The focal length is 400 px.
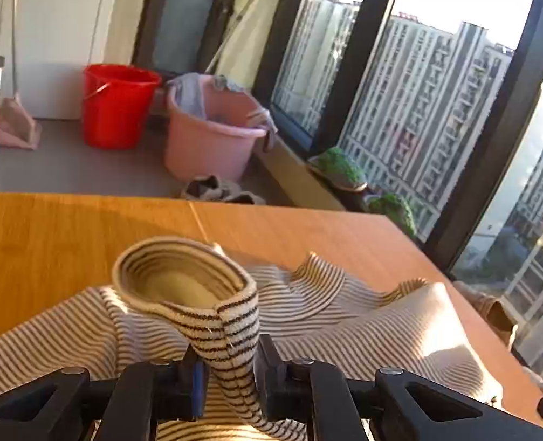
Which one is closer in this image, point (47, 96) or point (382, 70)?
point (382, 70)

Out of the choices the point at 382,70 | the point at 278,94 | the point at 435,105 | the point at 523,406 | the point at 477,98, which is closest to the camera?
the point at 523,406

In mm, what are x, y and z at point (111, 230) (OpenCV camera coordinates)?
(-132, 7, 316)

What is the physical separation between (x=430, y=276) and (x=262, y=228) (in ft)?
0.65

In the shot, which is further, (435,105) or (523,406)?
(435,105)

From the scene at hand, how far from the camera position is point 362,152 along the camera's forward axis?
4.791 feet

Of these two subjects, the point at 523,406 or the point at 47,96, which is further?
the point at 47,96

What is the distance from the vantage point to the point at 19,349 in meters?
0.16

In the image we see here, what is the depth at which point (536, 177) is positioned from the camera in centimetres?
84.9

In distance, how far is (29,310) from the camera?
8.53 inches

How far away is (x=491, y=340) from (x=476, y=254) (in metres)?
0.73

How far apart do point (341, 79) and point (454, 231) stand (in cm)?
77.9

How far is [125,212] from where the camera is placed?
34.3cm

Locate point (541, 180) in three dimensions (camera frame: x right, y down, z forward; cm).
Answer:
(67.8, -11.1, 84.0)

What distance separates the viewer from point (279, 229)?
1.317 feet

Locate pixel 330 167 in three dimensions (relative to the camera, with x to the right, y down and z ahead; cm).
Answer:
(21.0, -18.9, 142.0)

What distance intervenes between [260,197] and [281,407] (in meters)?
1.48

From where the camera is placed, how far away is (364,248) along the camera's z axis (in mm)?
426

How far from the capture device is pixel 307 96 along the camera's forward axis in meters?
1.85

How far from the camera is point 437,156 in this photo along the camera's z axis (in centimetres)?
113.5

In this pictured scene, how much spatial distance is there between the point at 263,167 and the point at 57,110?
107.0cm

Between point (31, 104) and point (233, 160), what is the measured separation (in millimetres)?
1073

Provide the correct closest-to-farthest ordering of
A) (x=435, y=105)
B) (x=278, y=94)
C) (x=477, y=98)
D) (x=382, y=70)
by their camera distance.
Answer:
1. (x=477, y=98)
2. (x=435, y=105)
3. (x=382, y=70)
4. (x=278, y=94)
